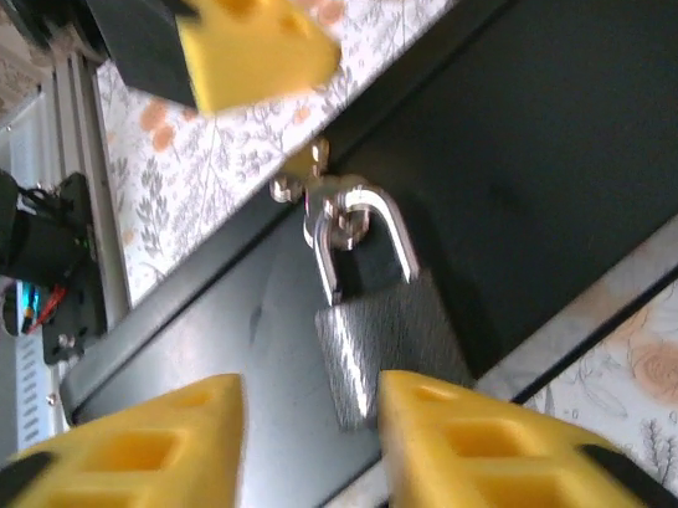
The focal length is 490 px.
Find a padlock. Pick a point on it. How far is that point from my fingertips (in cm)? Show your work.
Where the fingertips would meet: pixel (314, 394), depth ≈ 9.3 cm
Padlock: pixel (396, 327), depth ≈ 11.4 cm
Forward = object depth - fingertip depth = 11.4 - 9.3 = 2.1 cm
Right of the fingertips ≈ 2.0 cm
Down from the fingertips ≈ -0.8 cm
Distance = sqrt(forward^2 + right^2 + down^2) = sqrt(2.1^2 + 2.0^2 + (-0.8)^2) = 3.0 cm
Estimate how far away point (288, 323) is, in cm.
14.0
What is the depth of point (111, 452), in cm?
6.6
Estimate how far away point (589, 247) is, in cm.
11.2
